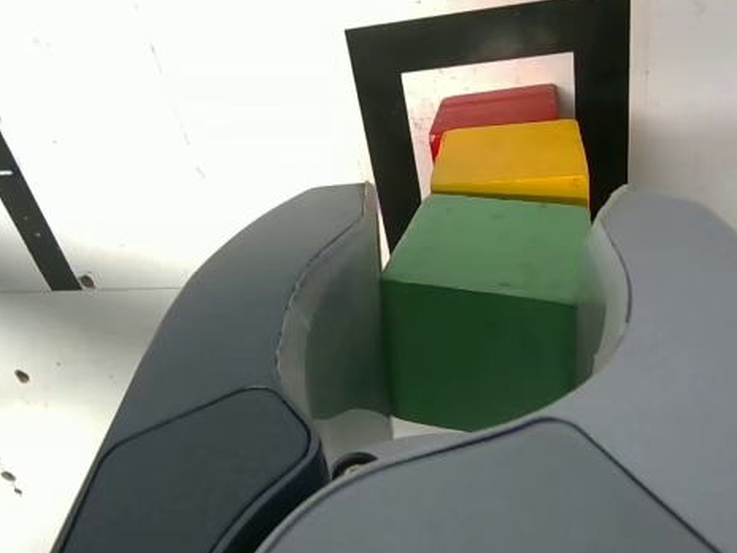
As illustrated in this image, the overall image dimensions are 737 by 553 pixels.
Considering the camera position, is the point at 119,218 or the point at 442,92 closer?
the point at 442,92

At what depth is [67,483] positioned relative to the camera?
441 millimetres

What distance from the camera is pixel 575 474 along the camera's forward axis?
57 millimetres

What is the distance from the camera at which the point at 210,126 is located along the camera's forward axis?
0.256m

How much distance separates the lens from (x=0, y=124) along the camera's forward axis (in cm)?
27.9

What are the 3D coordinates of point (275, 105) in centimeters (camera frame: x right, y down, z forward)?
(-3.7, -6.8, 24.4)

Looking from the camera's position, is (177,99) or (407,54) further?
(177,99)

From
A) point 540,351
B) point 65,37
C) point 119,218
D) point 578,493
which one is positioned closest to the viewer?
point 578,493

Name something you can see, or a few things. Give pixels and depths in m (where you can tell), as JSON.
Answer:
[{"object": "yellow cube", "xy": [510, 166]}, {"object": "green cube", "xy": [486, 326], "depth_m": 0.117}, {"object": "red cube", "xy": [494, 110], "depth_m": 0.204}]

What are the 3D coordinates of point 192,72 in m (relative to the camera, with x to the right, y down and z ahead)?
(-0.070, -0.081, 0.244)

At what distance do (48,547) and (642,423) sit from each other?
1.843ft

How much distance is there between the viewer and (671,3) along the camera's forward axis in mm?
194

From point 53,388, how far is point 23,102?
18.7 cm

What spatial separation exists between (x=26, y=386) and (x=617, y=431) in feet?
1.330

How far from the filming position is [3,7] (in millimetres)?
245

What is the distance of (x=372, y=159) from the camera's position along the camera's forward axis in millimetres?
248

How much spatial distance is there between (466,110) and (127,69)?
0.459 ft

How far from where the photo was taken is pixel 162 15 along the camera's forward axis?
0.233m
